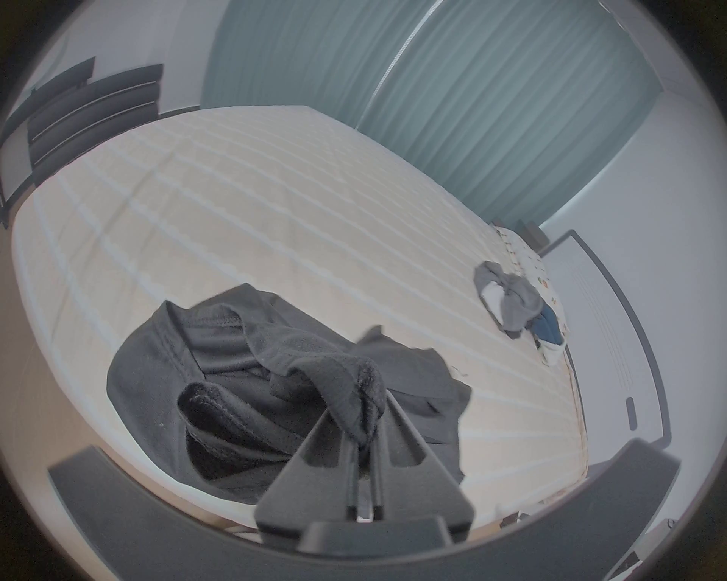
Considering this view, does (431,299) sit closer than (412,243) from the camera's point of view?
Yes

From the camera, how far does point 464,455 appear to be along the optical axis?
0.751ft

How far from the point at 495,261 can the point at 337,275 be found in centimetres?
79.6

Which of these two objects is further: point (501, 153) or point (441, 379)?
point (501, 153)

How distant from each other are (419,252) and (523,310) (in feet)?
1.076

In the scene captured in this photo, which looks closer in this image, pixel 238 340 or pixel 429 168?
pixel 238 340

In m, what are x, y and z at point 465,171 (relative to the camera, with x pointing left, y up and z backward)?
(-0.775, 0.902, -1.234)

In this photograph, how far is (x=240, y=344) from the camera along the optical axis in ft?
0.534

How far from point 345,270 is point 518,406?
1.650 feet

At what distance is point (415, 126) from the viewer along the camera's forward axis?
3.595 feet

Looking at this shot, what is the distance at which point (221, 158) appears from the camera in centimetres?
31.7

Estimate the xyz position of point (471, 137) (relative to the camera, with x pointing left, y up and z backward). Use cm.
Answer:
(-76.4, 107.7, -104.7)

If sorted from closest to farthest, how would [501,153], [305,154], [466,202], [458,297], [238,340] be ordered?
[238,340] < [458,297] < [305,154] < [501,153] < [466,202]

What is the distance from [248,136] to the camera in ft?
1.360

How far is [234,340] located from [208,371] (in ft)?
0.134

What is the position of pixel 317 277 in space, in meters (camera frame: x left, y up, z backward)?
(0.066, 0.020, -0.281)

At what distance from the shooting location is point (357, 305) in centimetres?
29.0

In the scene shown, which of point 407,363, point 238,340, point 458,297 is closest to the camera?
point 238,340

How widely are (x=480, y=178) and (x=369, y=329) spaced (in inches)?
63.13

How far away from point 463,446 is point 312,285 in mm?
342

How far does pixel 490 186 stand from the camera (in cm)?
125.7

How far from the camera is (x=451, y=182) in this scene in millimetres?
1321

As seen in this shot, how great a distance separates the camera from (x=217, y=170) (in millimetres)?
294
